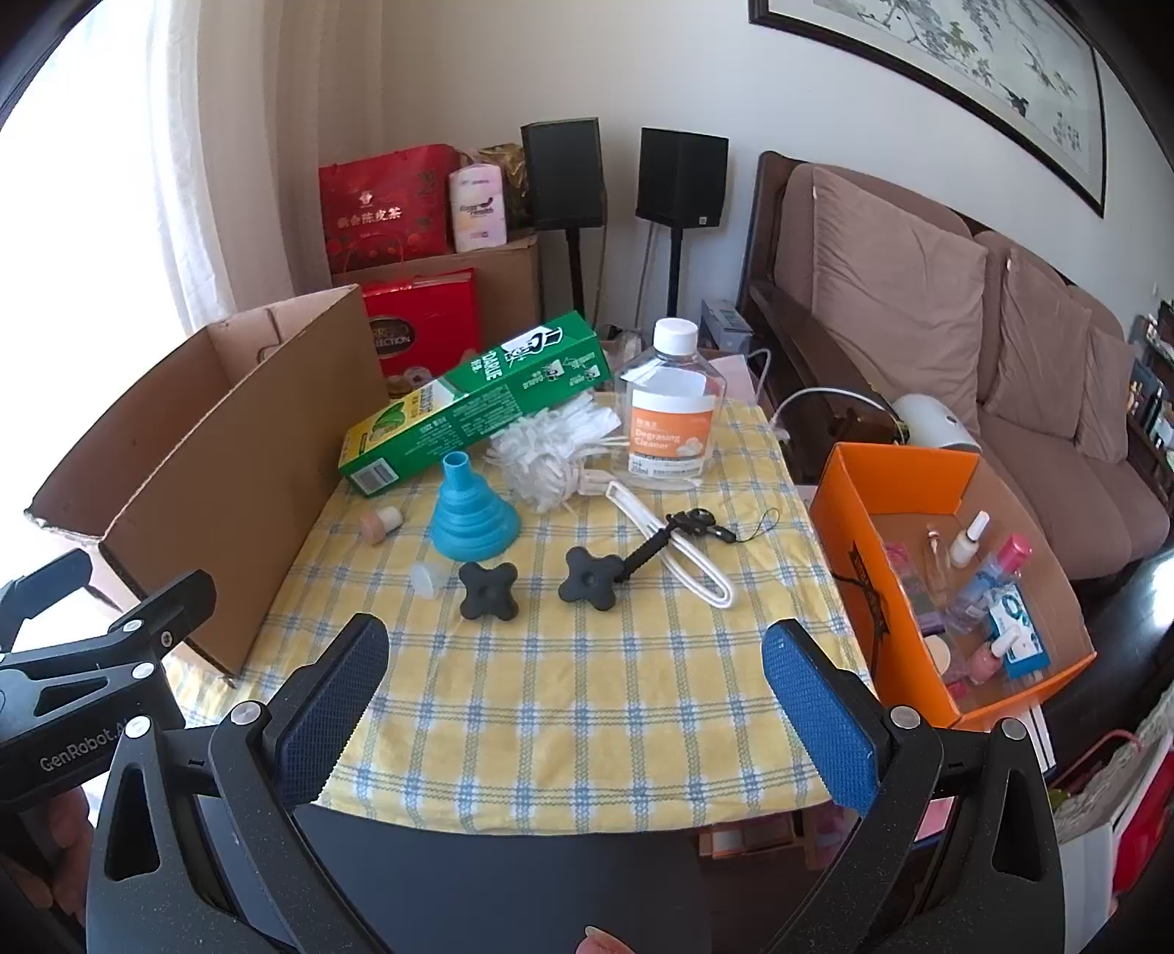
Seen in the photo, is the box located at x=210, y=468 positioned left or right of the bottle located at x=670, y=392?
left
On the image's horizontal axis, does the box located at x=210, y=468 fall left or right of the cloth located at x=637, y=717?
left
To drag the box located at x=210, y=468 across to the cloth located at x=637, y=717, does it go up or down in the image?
down
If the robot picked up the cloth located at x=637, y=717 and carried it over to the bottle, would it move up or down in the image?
up
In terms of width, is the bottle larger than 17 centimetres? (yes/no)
No.
